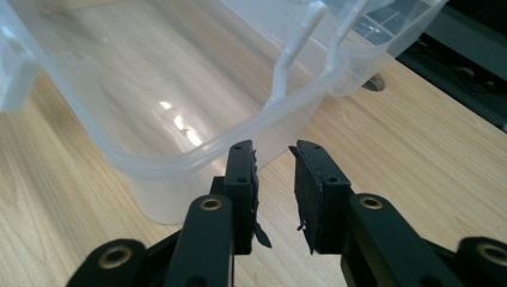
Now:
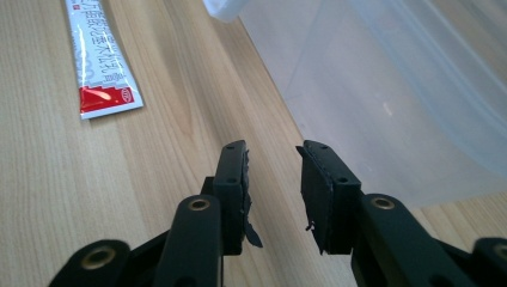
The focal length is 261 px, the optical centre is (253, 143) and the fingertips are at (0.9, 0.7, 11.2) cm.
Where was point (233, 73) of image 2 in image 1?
[57, 143]
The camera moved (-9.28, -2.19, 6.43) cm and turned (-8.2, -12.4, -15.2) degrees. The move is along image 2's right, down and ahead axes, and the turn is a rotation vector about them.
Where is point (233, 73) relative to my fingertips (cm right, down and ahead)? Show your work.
Match in image 1: (57, 143)
Lens distortion: small
Corrected for the turn = (57, 143) rotated by (8.2, 12.4, 15.2) degrees = (141, 68)
Parallax in x = 141 - 233 = -92 px
Pixels from centre = 141 - 253 = -112 px
Depth = (focal length · move right - pixels from centre · move ahead) / parallax = (261 · (-9.28) - (-112) · 6.43) / (-92) = (-2422.08 - (-720.16)) / (-92) = -1701.92 / (-92) = 18.5 cm
Right of the camera = (x - centre x) · depth / focal length = (233 - 253) · 18.5 / 261 = -1.4 cm
Down from the camera = (y - centre y) · depth / focal length = (73 - 143) · 18.5 / 261 = -5.0 cm
From the fingertips = (right, down, depth) - fingertips = (-1.4, -5.0, 18.5) - (0.9, 0.7, 11.2) = (-2.3, -5.7, 7.3) cm
Would the fingertips close on that exact spot? no
